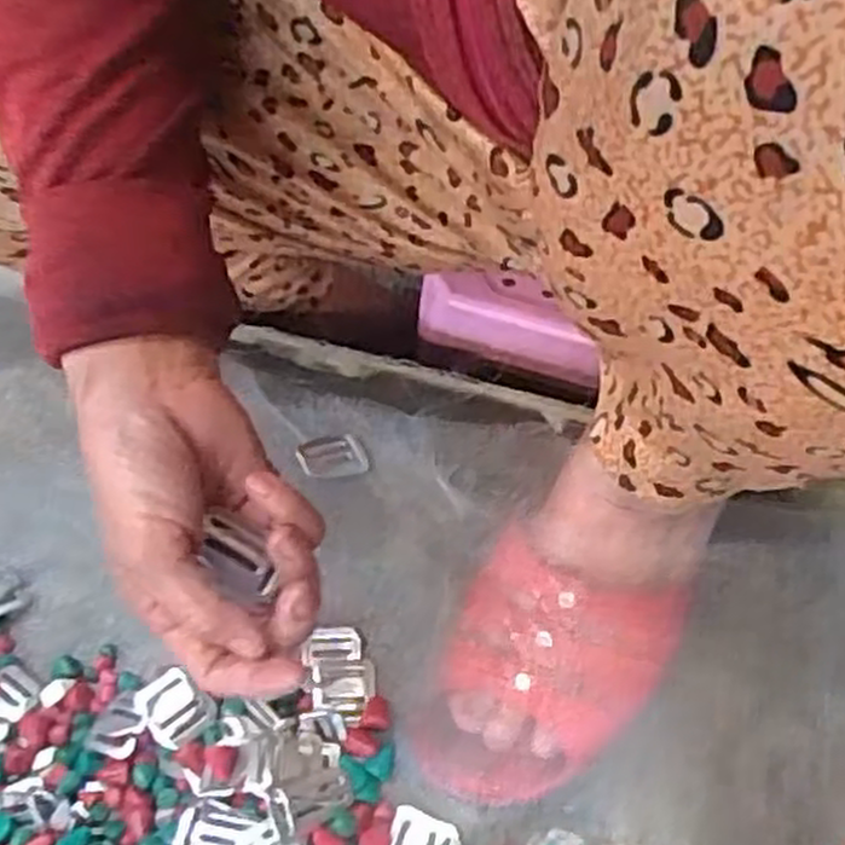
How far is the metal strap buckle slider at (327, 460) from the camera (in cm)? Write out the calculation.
Endpoints: (297, 464), (367, 453)
Real span ≈ 4.0 cm
Span in pixels = √((367 - 297)² + (464 - 453)²) = 71 px
Focal length ≈ 940 px
Depth = focal length × real span / span in pixels = 940 × 4.0 / 71 = 53.0 cm
